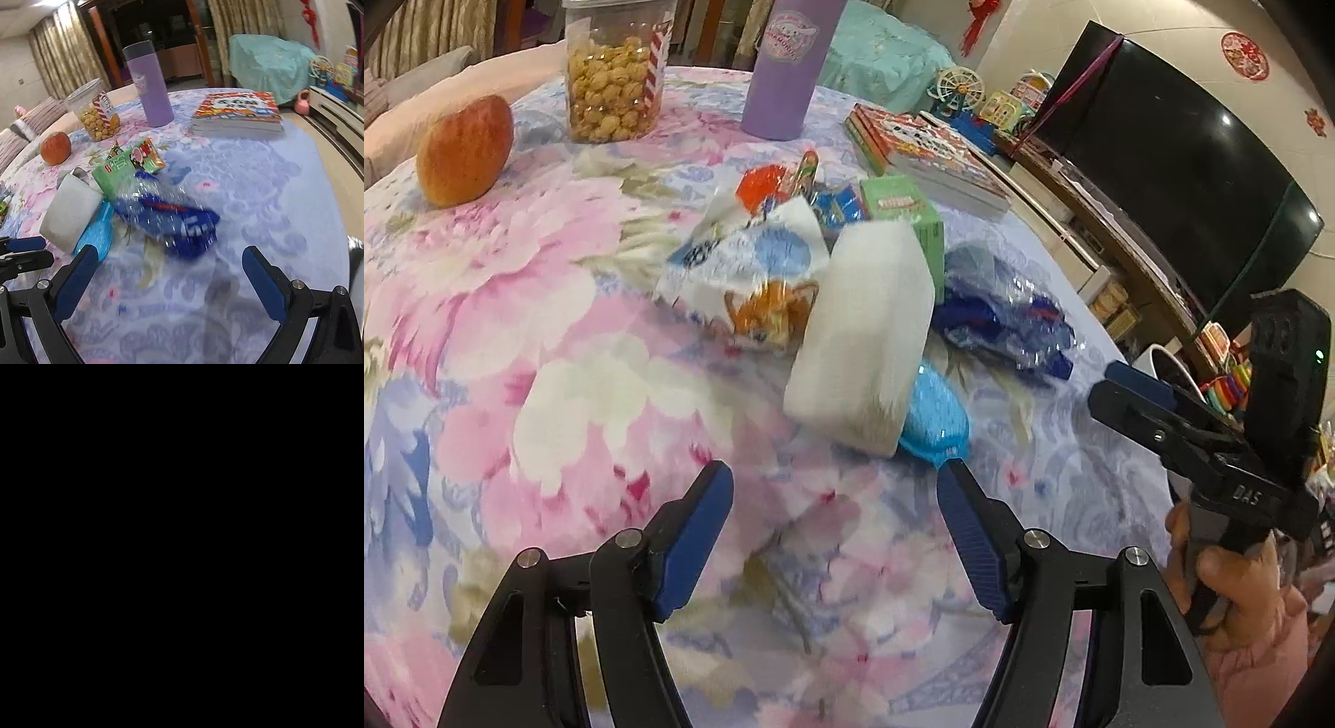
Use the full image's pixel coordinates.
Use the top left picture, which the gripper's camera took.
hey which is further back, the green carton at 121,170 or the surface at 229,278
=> It's the green carton at 121,170.
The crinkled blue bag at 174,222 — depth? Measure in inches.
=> I'd say 5.3 inches.
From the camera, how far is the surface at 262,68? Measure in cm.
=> I'd say 128.4 centimeters.
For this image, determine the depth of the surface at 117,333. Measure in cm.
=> 10.1 centimeters from the camera.
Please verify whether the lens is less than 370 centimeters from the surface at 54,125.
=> Yes.
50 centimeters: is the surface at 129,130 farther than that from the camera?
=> No.
